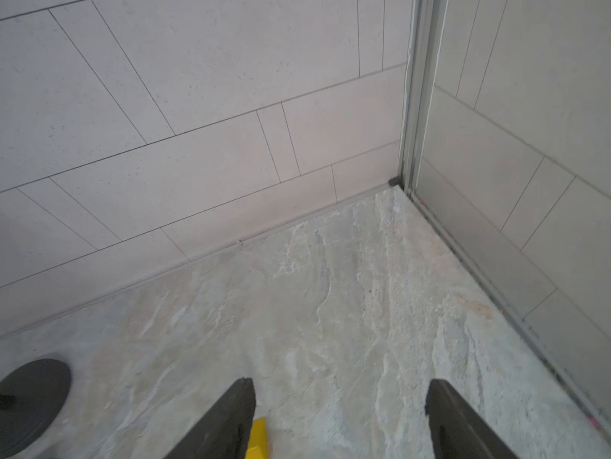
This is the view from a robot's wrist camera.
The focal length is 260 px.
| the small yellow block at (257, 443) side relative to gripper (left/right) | left |
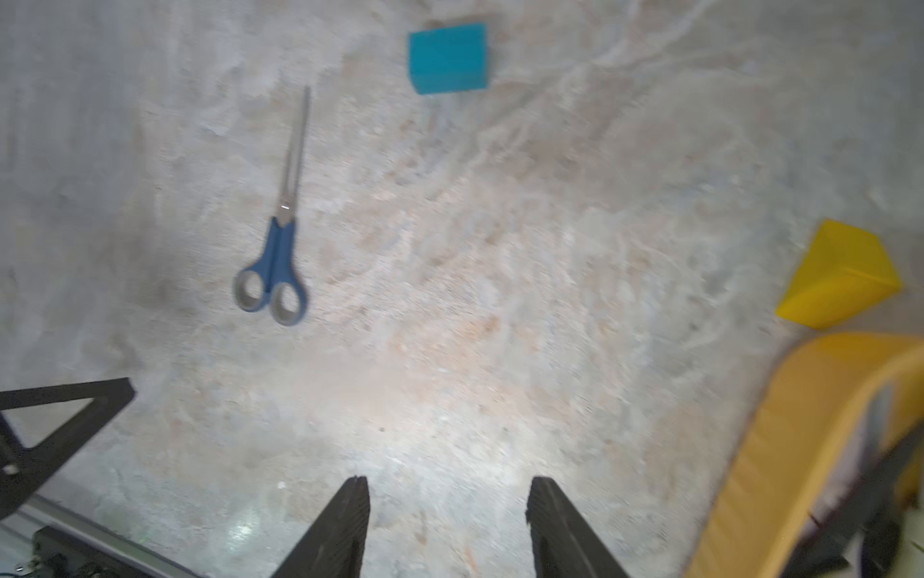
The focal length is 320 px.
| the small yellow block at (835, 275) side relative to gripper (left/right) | right |
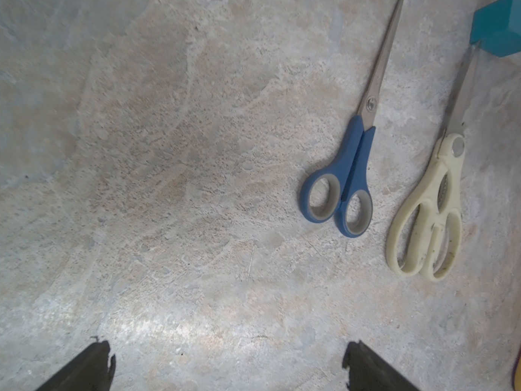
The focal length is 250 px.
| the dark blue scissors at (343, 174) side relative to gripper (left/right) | right |
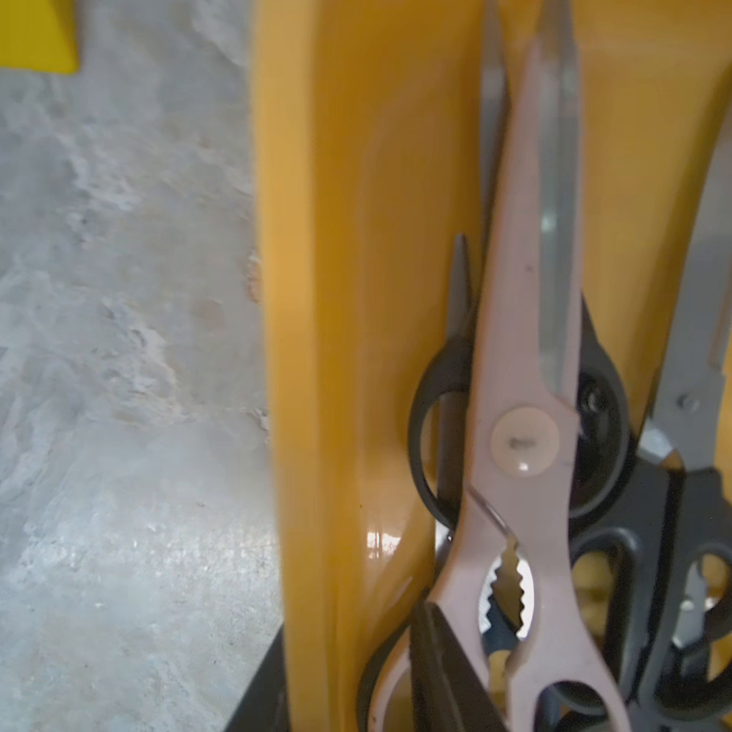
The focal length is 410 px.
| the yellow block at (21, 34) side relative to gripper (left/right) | left |
